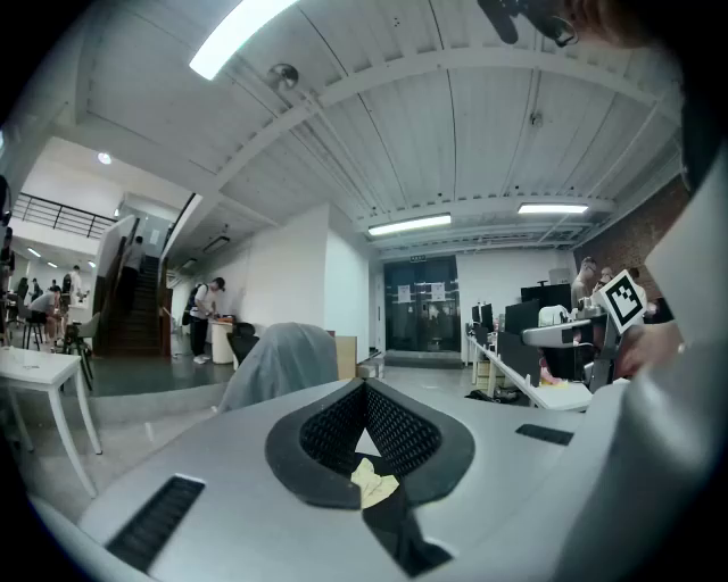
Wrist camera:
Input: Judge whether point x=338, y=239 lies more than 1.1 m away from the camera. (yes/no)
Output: Yes.
